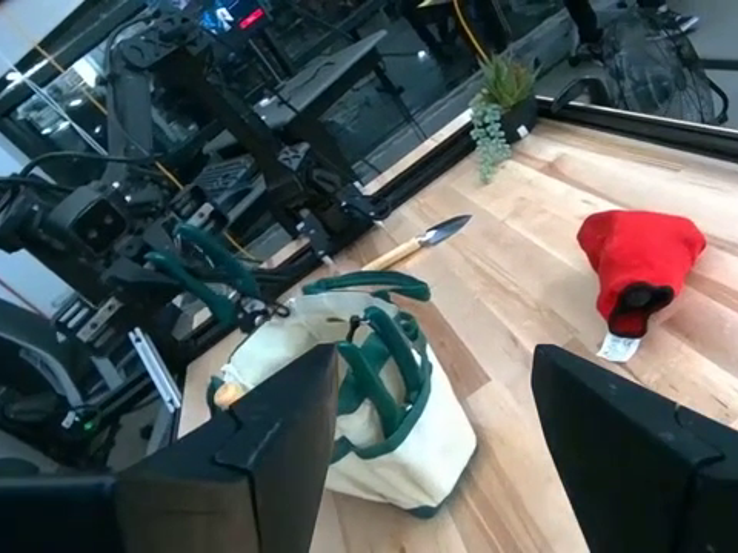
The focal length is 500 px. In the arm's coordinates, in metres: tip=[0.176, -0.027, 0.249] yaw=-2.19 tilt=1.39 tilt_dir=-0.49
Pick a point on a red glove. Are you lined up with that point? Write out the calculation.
Red glove: pixel (641, 245)
Spot straight below the gripper: below the picture
Gap right in the picture ≈ 0.086 m
Gap up in the picture ≈ 0.265 m
Picture right, in the arm's axes = (cos(yaw), sin(yaw)) = (cos(-2.19), sin(-2.19)) = (-0.580, -0.814)
Picture up, in the arm's axes = (-sin(yaw), cos(yaw)) = (0.814, -0.580)
Move = gap right × picture right + gap up × picture up = 0.086 × (-0.580, -0.814) + 0.265 × (0.814, -0.580) = (0.166, -0.224) m
Goal = tip + move = (0.176, -0.027) + (0.166, -0.224) = (0.342, -0.251) m
Length of the move = √(0.166² + (-0.224)²) = 0.279 m
Lined up (within 0.02 m)? 0.279 ≥ 0.02, so no
